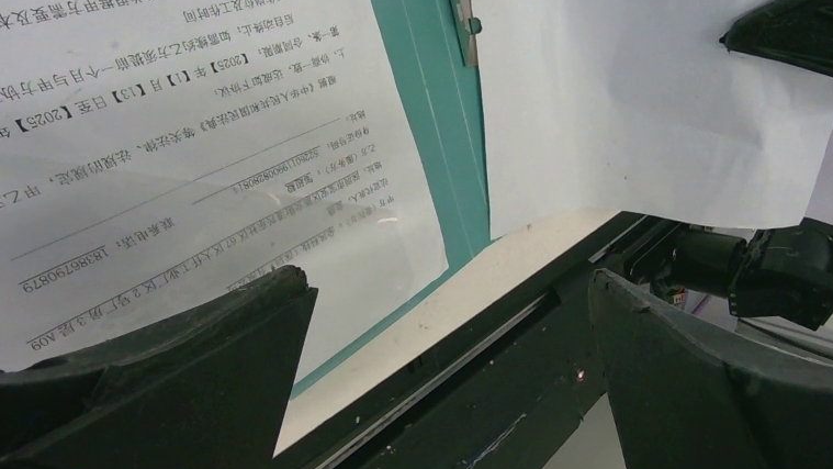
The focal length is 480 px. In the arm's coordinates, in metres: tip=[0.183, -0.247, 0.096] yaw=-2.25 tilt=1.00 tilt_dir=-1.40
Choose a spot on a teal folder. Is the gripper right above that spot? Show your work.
Teal folder: at (437, 85)
Spot straight below the gripper: (313, 233)
Gap right in the picture ≈ 0.070 m
Gap up in the picture ≈ 0.067 m
Picture right, in the arm's axes = (cos(yaw), sin(yaw)) = (cos(-2.25), sin(-2.25)) = (-0.628, -0.778)
Picture up, in the arm's axes = (-sin(yaw), cos(yaw)) = (0.778, -0.628)
Move = gap right * picture right + gap up * picture up = 0.070 * (-0.628, -0.778) + 0.067 * (0.778, -0.628) = (0.008, -0.097) m
Target = tip + move = (0.183, -0.247) + (0.008, -0.097) = (0.191, -0.344) m
Distance to move = sqrt(0.008^2 + (-0.097)^2) = 0.097 m
Lined up (within 0.02 m)? 0.097 >= 0.02, so no
